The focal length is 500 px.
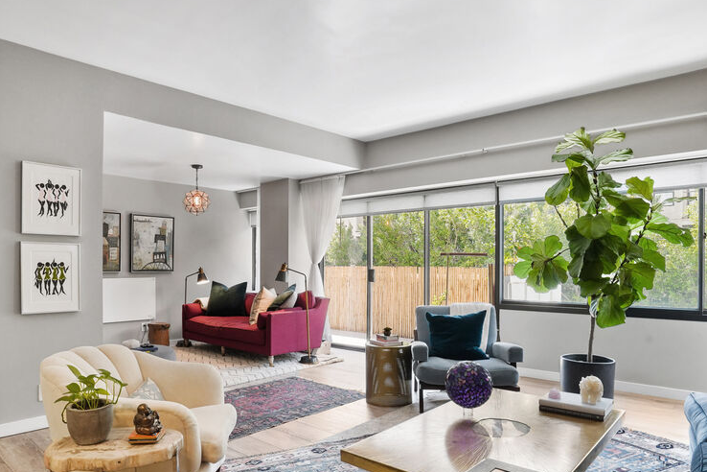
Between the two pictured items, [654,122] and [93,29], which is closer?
[93,29]

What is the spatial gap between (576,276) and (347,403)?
6.85ft

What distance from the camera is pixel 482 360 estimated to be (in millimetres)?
4083

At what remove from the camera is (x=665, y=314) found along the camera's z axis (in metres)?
4.81

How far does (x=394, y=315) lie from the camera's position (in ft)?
22.1

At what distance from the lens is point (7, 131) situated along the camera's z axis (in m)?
3.37

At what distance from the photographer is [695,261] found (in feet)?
15.7

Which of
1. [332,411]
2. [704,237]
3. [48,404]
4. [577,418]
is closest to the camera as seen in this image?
[48,404]

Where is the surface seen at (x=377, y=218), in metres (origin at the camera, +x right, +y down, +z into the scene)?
(0.32, -0.23, 7.00)

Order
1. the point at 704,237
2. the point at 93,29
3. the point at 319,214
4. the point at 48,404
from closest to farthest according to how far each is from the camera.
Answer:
the point at 48,404 < the point at 93,29 < the point at 704,237 < the point at 319,214

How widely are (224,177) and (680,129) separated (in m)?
5.22

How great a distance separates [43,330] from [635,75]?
16.6ft

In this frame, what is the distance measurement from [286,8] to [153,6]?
2.62ft

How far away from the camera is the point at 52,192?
11.6ft

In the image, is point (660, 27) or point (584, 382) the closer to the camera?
point (584, 382)

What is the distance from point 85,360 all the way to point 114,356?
0.20m

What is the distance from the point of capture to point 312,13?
3144mm

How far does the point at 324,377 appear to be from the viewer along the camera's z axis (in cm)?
519

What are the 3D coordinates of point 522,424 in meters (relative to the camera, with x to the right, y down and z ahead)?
(0.86, 0.97, 2.57)

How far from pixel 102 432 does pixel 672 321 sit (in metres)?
4.87

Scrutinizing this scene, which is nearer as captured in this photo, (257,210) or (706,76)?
(706,76)

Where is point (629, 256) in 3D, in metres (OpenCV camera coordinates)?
(1.94, 0.16, 3.69)

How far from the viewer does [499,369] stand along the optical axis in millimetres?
3838
